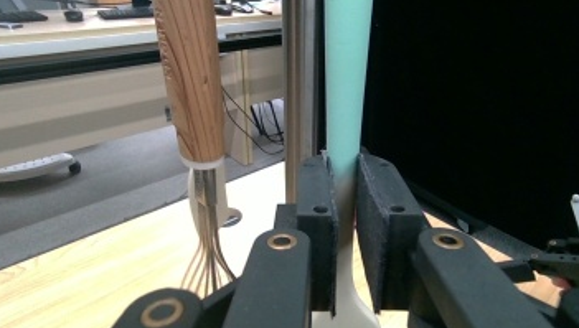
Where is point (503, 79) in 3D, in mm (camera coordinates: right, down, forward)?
(622, -244, 1005)

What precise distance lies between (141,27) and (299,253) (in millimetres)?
1412

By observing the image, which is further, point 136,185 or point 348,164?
point 136,185

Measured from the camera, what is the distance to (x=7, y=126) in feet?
3.82

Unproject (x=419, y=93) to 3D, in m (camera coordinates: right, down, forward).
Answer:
(0.471, -0.256, 1.270)

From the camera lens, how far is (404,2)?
3.973 feet

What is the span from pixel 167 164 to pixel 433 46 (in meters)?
1.32

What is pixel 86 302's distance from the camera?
0.41m

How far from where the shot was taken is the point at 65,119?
1253mm

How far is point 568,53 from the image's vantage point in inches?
33.66

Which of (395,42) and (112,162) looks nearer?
(395,42)

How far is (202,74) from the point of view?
11.8 centimetres

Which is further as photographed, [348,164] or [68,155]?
[68,155]

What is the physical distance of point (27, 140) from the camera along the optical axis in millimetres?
1211

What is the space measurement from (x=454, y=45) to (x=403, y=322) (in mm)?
992

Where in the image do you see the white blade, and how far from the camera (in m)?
(347, 239), 0.112 m

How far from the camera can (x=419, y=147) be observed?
1.35 meters

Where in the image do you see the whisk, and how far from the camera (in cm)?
[190, 73], 11.7 cm

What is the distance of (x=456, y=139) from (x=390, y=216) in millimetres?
1258
